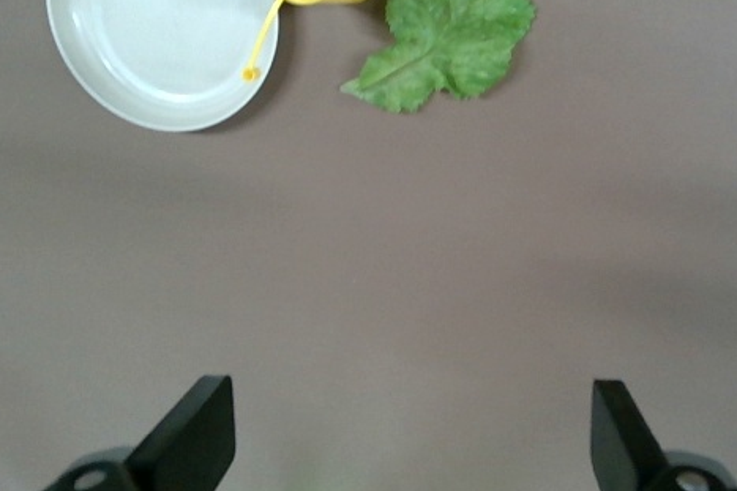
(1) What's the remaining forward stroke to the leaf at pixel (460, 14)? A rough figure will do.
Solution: 0.35 metres
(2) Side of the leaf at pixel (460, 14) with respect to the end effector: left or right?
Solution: right
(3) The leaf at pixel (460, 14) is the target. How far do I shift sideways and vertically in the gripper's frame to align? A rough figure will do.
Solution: 0.02 metres to the right and 0.15 metres up
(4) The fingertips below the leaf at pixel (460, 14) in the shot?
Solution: yes
